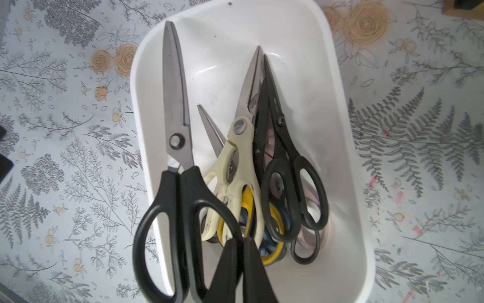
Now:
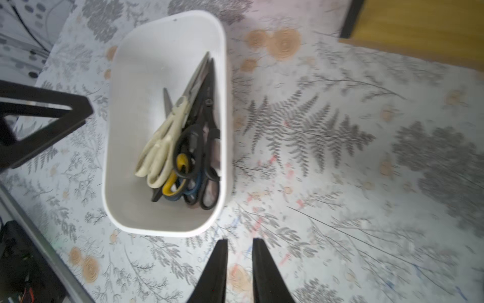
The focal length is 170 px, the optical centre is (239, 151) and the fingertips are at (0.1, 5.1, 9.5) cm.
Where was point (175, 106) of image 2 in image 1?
[232, 133]
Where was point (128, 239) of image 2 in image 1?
out of view
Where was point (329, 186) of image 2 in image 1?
[453, 204]
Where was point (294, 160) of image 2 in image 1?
[402, 179]
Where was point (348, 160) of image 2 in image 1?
[474, 170]
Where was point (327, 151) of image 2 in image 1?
[445, 162]
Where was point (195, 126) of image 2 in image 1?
[278, 161]
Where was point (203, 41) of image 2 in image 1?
[261, 31]
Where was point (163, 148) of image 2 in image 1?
[237, 199]
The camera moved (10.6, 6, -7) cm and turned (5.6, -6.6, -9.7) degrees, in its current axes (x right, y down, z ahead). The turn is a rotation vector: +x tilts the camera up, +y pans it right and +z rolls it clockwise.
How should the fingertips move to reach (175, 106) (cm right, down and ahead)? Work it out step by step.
Same point in image 1: (232, 133)
Lens distortion: small
With the camera's turn undone = (232, 133) rotated by (-5.6, 6.6, 9.7) degrees = (253, 150)
Parallax in x = 253 - 175 = 78 px
Pixels from centre = 253 - 239 = 14 px
Depth = (focal length · move right - pixels from centre · move ahead) / parallax = (170 · 10.6 - 14 · (-7)) / 78 = (1802 - (-98)) / 78 = 1900 / 78 = 24.4 cm
Right of the camera ≈ -9.3 cm
Down from the camera ≈ -6.0 cm
Offset = (right, down, depth) - fingertips = (-9.3, -6.0, 24.4) - (0.1, 5.1, 9.5) = (-9.4, -11.1, 14.9) cm
Between the fingers? no
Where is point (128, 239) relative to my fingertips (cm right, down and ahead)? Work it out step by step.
Same point in image 1: out of view, so can't triangulate
Depth by eye ≈ 27.0 cm
Right of the camera ≈ -17.6 cm
Down from the camera ≈ 13.1 cm
Offset = (right, down, depth) - fingertips = (-17.6, 13.1, 27.0) - (0.1, 5.1, 9.5) = (-17.7, 8.0, 17.5) cm
Between the fingers? no
